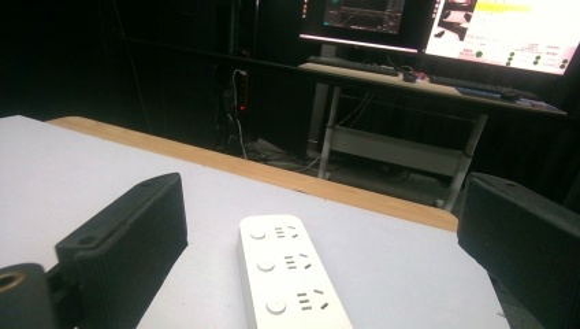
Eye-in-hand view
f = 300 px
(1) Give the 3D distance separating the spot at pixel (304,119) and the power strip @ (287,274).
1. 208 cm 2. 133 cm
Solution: 1.
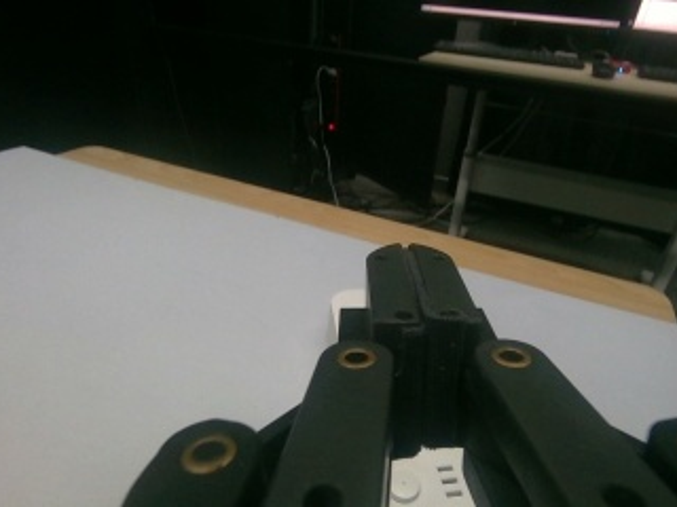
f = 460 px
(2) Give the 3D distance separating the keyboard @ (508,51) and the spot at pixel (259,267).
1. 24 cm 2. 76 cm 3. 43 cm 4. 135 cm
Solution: 4.
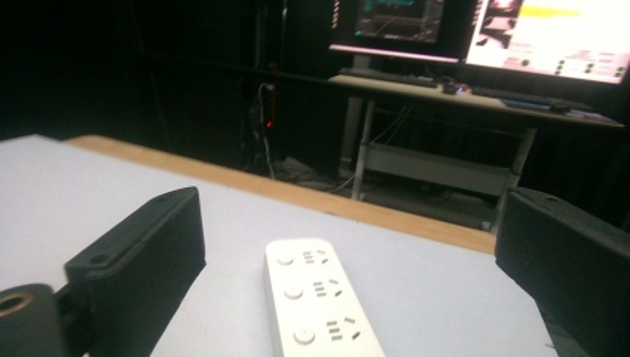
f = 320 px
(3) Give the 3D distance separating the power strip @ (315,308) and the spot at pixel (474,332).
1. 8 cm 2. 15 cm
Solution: 2.
